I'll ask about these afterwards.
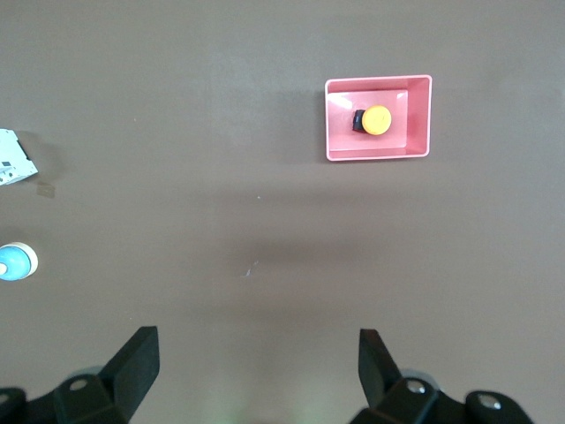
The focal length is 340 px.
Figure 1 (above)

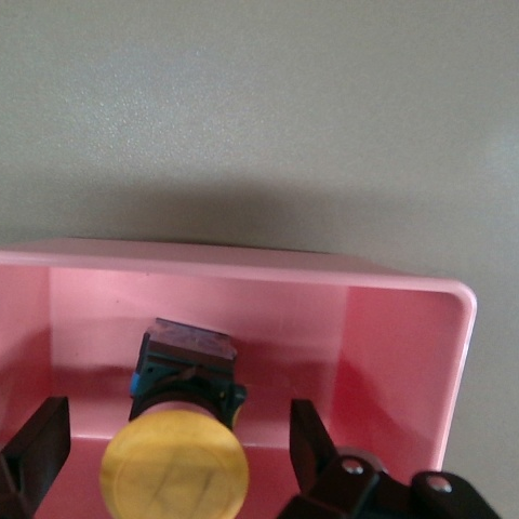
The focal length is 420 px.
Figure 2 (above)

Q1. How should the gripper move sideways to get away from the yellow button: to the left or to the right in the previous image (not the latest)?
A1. Left.

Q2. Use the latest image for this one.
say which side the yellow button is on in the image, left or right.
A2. Left.

